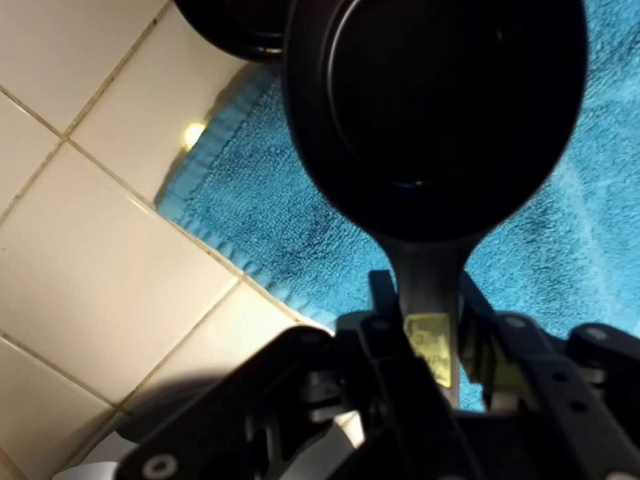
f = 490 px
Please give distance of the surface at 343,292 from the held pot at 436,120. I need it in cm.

13.9 centimeters.

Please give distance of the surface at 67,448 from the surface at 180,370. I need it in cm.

9.1 centimeters.

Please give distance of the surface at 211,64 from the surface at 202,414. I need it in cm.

18.4 centimeters.

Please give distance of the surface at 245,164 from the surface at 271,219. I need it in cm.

3.2 centimeters.

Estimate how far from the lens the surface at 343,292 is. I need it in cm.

26.8 centimeters.

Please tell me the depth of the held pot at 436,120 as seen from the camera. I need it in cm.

14.8 centimeters.

